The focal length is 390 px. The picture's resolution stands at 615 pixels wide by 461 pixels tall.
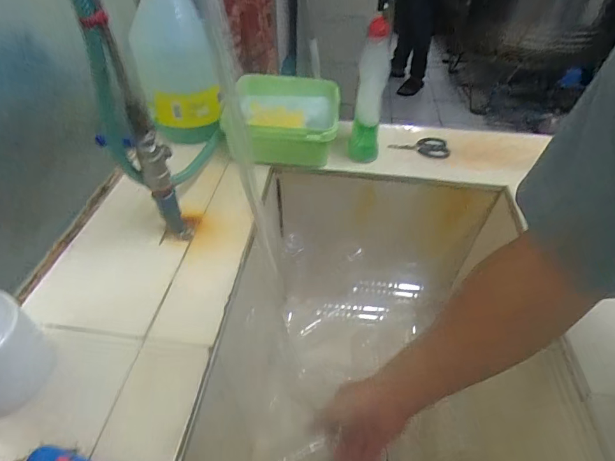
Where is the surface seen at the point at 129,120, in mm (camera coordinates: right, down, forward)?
(-195, -120, 420)

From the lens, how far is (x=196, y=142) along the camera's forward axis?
29.55 inches

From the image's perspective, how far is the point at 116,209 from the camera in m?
0.541

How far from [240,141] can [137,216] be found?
0.676 feet

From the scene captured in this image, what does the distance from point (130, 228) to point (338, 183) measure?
0.347m

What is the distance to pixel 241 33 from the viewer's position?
3.762 feet

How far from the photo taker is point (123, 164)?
18.35 inches

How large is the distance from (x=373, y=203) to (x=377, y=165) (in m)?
0.074

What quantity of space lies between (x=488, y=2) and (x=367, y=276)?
0.574m

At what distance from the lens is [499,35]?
0.795 meters

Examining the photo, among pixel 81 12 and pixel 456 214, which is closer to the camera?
pixel 81 12

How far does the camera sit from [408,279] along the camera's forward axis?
33.14 inches

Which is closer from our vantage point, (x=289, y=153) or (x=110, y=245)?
(x=110, y=245)

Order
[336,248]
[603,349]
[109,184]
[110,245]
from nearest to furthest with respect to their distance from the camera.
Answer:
[603,349]
[110,245]
[109,184]
[336,248]

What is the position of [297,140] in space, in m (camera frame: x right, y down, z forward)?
(-0.016, -0.147, 0.630)

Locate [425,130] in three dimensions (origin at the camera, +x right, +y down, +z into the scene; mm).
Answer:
(246, -208, 808)

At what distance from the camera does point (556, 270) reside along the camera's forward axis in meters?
0.367

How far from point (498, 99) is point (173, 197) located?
87.1 cm

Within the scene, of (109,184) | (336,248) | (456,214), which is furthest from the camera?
(336,248)

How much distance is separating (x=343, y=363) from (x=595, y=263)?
0.571 m

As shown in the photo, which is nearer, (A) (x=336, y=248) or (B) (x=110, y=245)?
(B) (x=110, y=245)

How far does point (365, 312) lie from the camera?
0.818 metres

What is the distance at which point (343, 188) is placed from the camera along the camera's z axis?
69.4 cm
